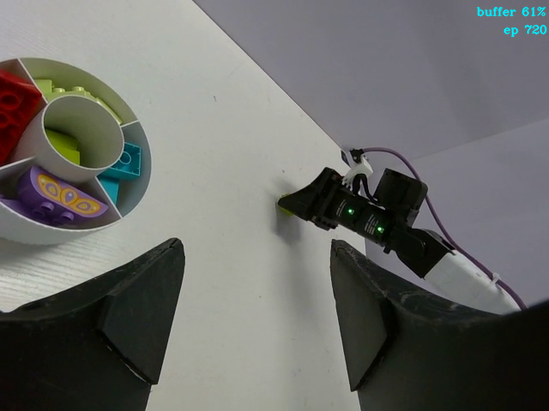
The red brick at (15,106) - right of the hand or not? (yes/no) No
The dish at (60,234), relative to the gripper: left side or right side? Left
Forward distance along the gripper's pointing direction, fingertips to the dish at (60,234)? About 69 millimeters
